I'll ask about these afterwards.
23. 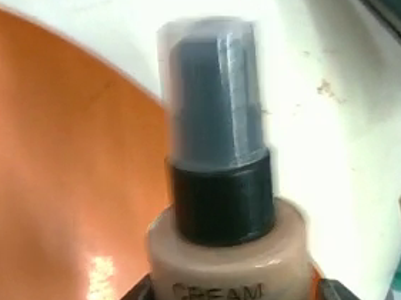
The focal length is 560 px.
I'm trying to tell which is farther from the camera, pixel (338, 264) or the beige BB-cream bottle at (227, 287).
Pixel (338, 264)

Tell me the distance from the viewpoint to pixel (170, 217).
0.135 meters

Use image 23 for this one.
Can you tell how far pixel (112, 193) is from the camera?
0.211 meters

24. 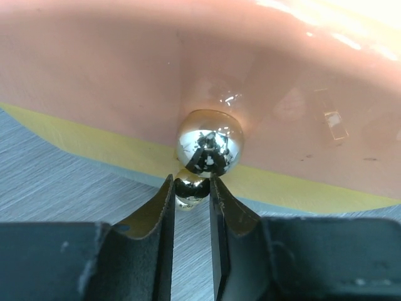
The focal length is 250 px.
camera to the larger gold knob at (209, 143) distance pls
0.099 meters

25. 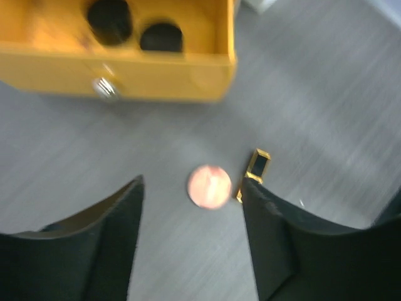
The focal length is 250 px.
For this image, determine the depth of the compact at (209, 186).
0.333 meters

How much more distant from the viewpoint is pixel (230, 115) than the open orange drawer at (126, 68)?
0.164 meters

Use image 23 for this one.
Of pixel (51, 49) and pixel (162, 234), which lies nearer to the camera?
Pixel (162, 234)

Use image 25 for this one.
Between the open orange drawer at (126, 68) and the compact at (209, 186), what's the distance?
0.189 meters

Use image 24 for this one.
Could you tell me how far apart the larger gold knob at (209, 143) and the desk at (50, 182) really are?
0.247 meters

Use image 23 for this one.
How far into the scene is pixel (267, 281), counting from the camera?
0.118 meters

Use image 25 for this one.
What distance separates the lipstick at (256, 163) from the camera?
0.335 meters

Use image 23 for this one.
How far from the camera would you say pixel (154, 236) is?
0.130 meters

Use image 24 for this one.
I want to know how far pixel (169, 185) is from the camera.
0.125 meters

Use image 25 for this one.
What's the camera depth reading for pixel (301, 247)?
0.069 meters

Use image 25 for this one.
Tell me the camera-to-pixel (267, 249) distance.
0.099 meters

